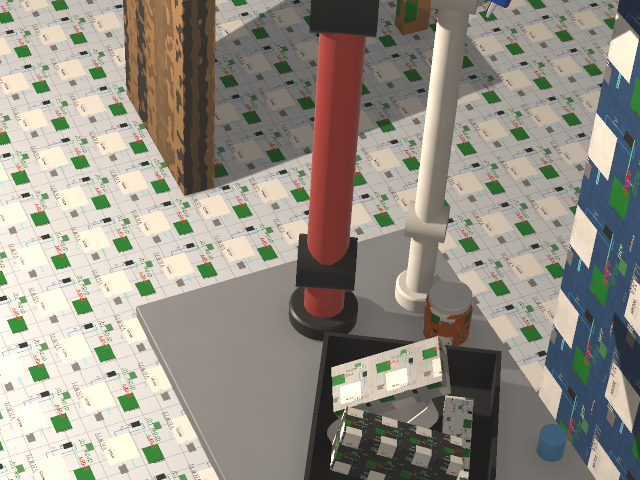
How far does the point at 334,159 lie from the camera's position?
2.879 m

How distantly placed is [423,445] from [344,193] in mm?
430

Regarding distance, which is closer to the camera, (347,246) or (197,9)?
(347,246)

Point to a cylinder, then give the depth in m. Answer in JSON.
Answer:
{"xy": [551, 442], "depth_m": 2.958}

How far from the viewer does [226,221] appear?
14.351 ft

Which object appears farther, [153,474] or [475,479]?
[153,474]

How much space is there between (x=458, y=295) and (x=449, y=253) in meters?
1.230

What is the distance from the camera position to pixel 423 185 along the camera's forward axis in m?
3.022

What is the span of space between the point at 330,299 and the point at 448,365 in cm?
23.1

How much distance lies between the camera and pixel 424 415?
291.7 centimetres

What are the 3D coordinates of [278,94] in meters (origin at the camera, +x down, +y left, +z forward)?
(-0.378, 0.108, 4.713)

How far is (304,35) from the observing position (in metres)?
4.889

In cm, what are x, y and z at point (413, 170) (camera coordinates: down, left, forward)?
(-17.4, -23.4, 453.2)

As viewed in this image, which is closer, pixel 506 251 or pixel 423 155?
pixel 423 155

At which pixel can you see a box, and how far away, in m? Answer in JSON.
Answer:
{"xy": [393, 449], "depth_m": 2.798}

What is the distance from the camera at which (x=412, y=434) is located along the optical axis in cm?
283.6

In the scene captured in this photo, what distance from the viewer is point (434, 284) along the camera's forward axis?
3.123 metres

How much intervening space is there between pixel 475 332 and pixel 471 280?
1.096 m

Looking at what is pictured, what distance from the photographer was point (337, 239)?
3.010m
